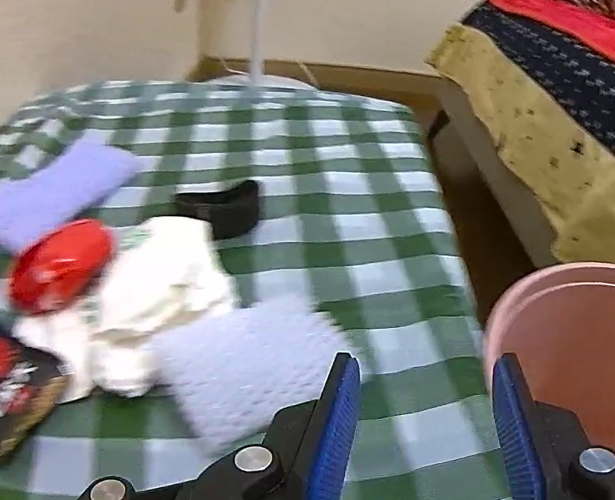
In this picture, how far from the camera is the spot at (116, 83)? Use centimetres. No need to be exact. ~55 centimetres
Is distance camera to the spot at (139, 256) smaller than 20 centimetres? no
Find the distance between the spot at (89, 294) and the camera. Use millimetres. ~280 millimetres
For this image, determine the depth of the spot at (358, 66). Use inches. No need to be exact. ~60 inches
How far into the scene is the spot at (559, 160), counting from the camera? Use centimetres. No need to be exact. ~58 centimetres
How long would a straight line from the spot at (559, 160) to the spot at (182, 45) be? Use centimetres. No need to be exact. ~108 centimetres
